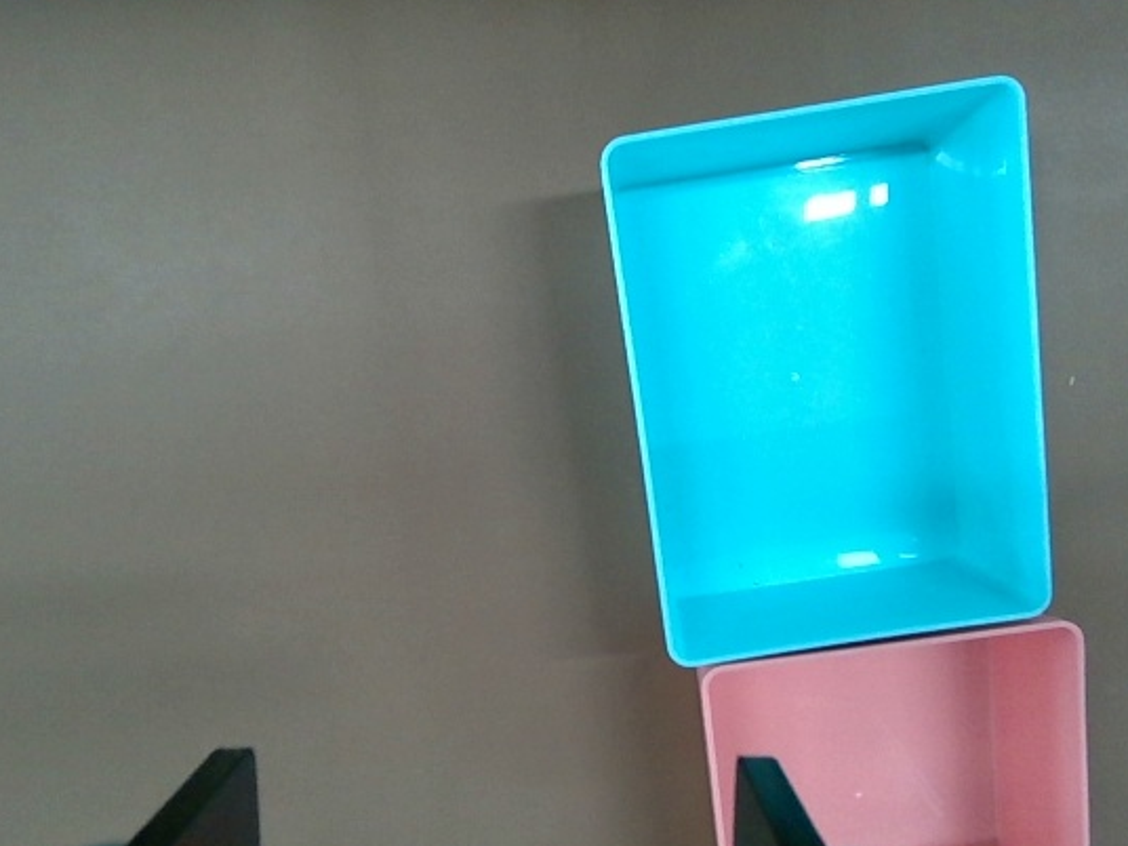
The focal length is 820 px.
[request] answer left or right: which way must the rectangular light cyan-blue plastic bin near (830, 304) move to be horizontally centred in the image?
[reply] left
[request] Is the rectangular light cyan-blue plastic bin near (830, 304) too wide to fit in the gripper, which opens to 10 cm?
[reply] Yes
[request] Toward the pink bin near (933, 752) in the image: is the rectangular light cyan-blue plastic bin near (830, 304) moved up or down?
[reply] down
